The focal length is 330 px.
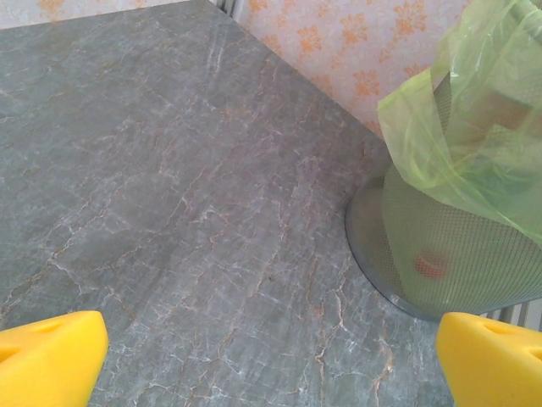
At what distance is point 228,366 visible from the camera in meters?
0.29

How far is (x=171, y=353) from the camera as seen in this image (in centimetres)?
28.6

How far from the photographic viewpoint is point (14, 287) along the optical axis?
0.899ft

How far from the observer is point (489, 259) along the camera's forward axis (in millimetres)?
289

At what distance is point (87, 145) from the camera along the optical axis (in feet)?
1.23

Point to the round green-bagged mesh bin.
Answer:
[483, 246]

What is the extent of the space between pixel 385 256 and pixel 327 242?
0.07 metres

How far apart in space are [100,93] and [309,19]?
15.97 inches

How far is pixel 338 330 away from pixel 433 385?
0.384 feet

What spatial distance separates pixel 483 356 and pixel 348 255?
34.2cm

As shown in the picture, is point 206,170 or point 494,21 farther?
point 206,170

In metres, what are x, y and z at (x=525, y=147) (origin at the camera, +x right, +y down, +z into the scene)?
(0.169, -0.037, 0.215)

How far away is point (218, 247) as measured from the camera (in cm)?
35.9

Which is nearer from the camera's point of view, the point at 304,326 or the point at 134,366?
the point at 134,366

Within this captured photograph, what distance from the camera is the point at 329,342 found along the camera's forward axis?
0.34 m

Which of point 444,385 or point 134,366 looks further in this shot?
point 444,385

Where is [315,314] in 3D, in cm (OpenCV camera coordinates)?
(5.1, 11.6, 35.2)

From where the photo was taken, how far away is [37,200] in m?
0.32
